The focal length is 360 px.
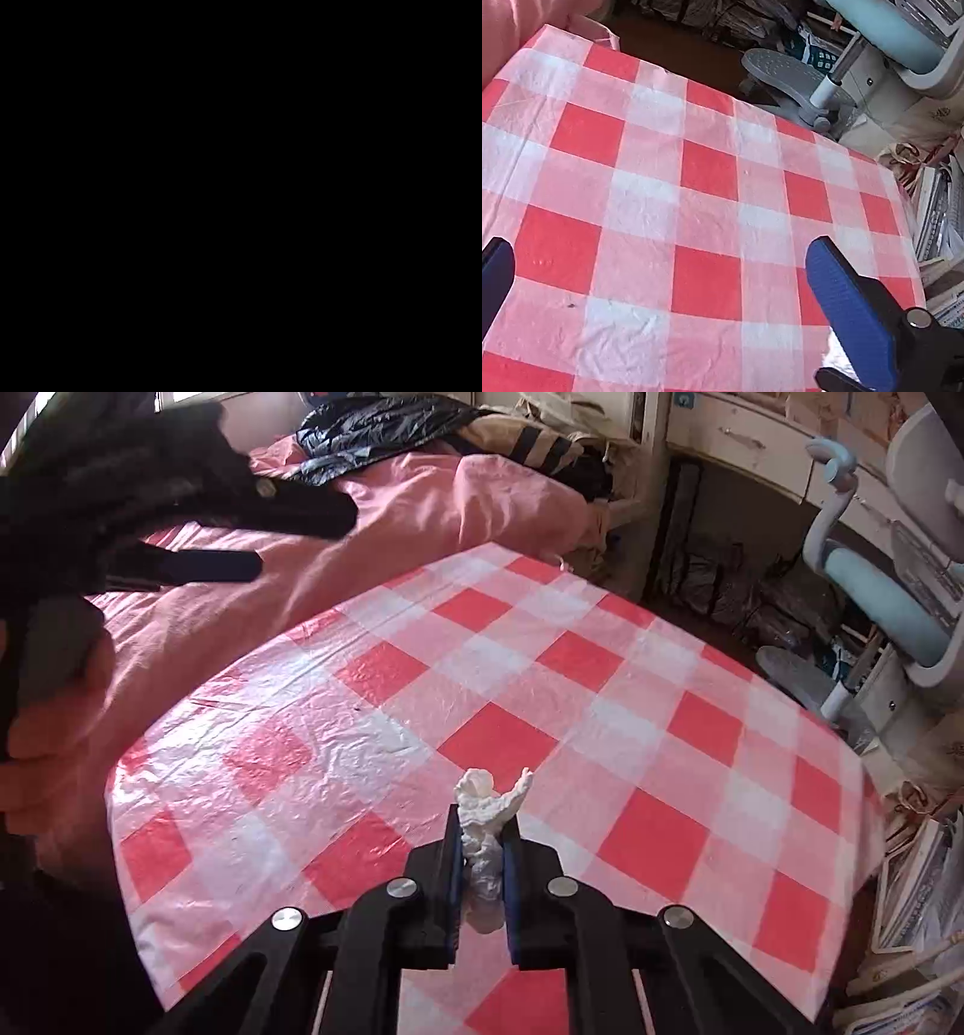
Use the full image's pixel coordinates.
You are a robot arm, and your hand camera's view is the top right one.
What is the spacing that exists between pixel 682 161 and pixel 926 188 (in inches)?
32.48

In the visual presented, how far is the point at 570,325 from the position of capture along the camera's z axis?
201mm

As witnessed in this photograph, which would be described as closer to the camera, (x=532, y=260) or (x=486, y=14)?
(x=532, y=260)

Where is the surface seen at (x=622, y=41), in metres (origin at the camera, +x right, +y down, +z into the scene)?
(-0.328, -0.517, 1.102)

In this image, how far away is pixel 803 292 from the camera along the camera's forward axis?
301mm

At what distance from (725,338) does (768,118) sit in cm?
25.6

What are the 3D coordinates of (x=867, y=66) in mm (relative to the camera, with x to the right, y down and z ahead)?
(501, -410, 1103)

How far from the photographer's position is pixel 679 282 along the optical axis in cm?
25.5

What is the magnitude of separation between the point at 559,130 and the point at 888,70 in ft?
3.39

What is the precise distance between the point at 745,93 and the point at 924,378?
1.16m

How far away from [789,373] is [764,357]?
25 mm

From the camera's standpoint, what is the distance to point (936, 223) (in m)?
0.89

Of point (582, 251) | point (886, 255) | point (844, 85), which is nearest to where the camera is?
point (582, 251)

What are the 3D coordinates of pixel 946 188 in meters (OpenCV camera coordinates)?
(0.630, 0.007, 0.876)

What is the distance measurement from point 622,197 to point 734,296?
0.372 ft

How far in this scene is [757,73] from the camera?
0.96 meters

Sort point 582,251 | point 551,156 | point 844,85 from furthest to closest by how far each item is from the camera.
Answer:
point 844,85, point 551,156, point 582,251

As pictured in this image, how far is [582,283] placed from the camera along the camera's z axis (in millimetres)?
219

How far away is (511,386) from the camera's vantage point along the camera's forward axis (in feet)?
0.53

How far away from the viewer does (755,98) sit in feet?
3.69

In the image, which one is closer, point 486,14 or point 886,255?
point 486,14

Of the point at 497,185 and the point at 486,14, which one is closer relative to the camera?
the point at 497,185

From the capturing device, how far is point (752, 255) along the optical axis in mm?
298
